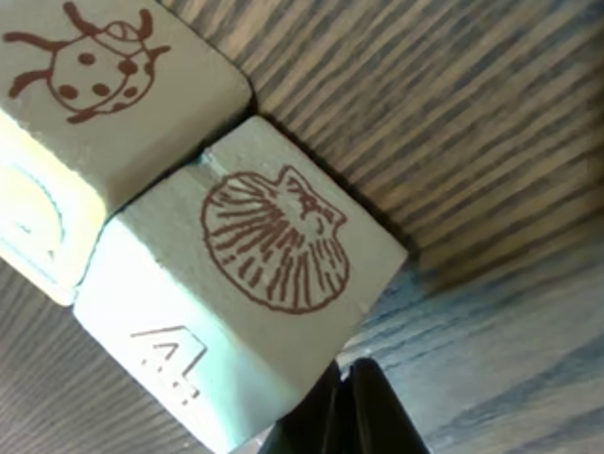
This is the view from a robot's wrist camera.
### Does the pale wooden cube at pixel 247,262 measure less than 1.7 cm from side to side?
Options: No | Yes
No

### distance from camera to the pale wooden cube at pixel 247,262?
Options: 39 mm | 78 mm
78 mm

